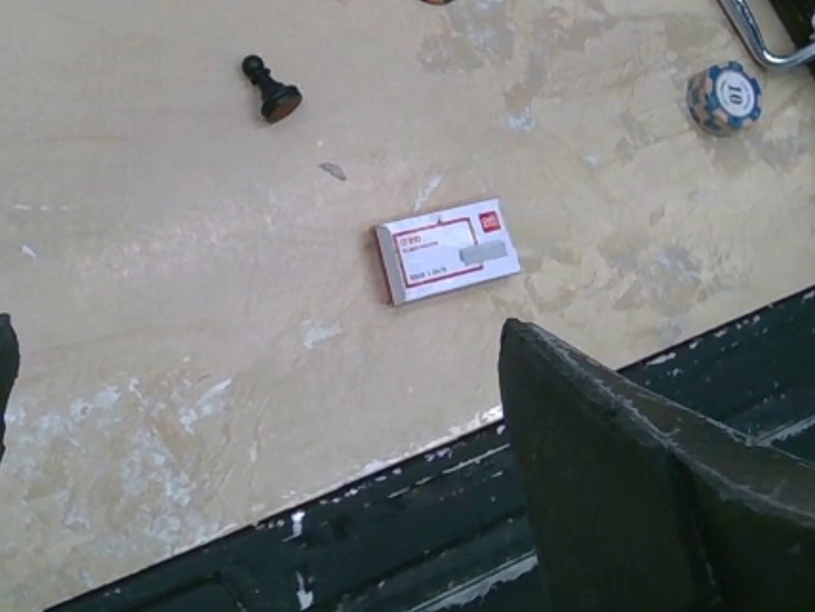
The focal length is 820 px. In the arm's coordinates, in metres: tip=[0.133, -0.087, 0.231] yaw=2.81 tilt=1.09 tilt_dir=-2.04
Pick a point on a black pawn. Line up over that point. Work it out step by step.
Black pawn: at (280, 96)
Going straight down, the gripper lands at: (144, 369)
Offset right in the picture ≈ 0.055 m
Offset up in the picture ≈ 0.126 m
Picture right, in the arm's axes = (cos(yaw), sin(yaw)) = (cos(2.81), sin(2.81)) = (-0.946, 0.326)
Picture up, in the arm's axes = (-sin(yaw), cos(yaw)) = (-0.326, -0.946)
Move = offset right × picture right + offset up × picture up = 0.055 × (-0.946, 0.326) + 0.126 × (-0.326, -0.946) = (-0.093, -0.101) m
Target = tip + move = (0.133, -0.087) + (-0.093, -0.101) = (0.040, -0.188) m
Length of the move = √((-0.093)² + (-0.101)²) = 0.137 m
Already lined up (within 0.02 m)? 0.137 ≥ 0.02, so no
